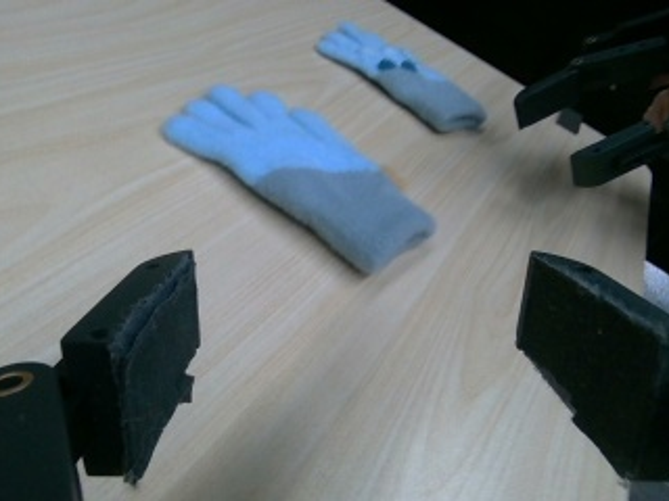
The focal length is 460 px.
**what is distance of the point at x=233, y=117 to the camera
[millimetres]**
About 231 mm.

**what is distance of the point at x=107, y=76 to the camera
[millimetres]**
About 228 mm.

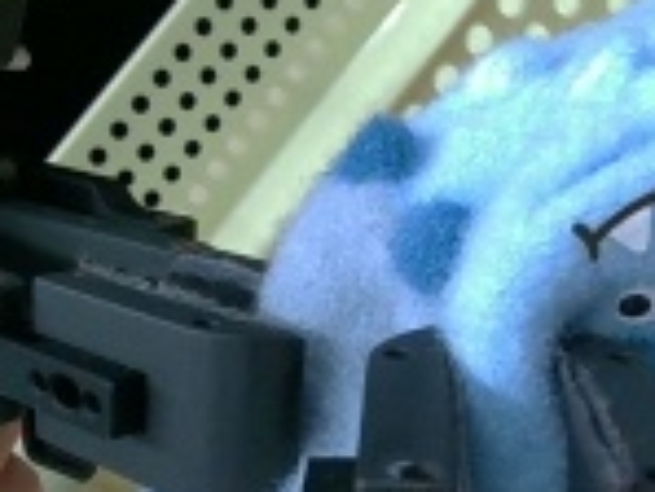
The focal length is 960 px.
**what is distance of the point at x=116, y=151 to the camera
[millimetres]**
About 437 mm.

**what is distance of the point at x=287, y=278 to the camera
[millimetres]**
About 121 mm.

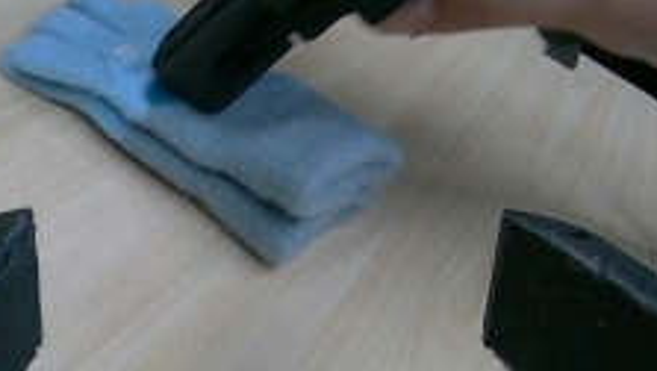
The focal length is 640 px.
**what is distance of the point at x=475, y=337 to the camera
[millimetres]**
About 220 mm.

**what is distance of the point at x=284, y=10 to the camera
[millimetres]**
About 173 mm.

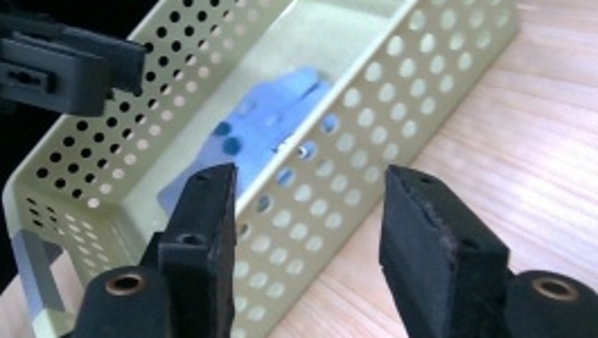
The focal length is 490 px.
**what is distance of the point at x=535, y=197 to the camera
[millimetres]**
About 226 mm.

**what is distance of the point at x=305, y=224 to the camera
[millimetres]**
About 234 mm.

